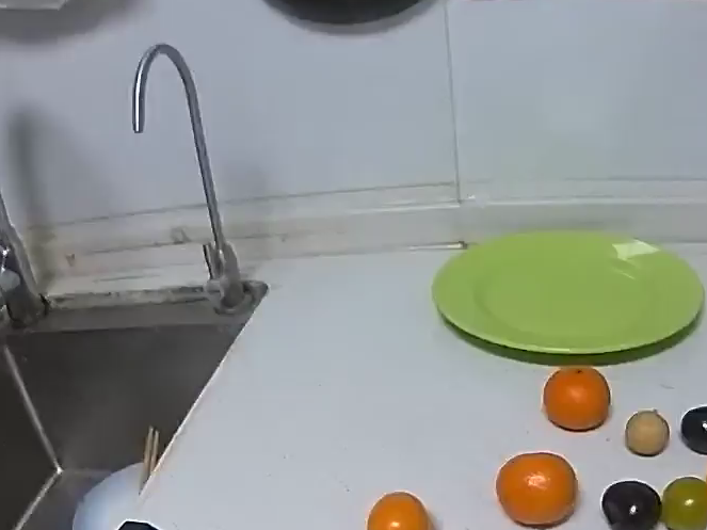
Which side of the image, left or right, is nearer to the green plate at 553,289?
right

If a robot misplaced the orange fruit at 535,486 onto the green fruit at 690,506's location, which direction in the image fixes it, right or left?
left

If someone pokes the left side of the green fruit at 690,506 from the camera's perspective, does it slide closer or farther with respect to the orange fruit at 535,486?
farther

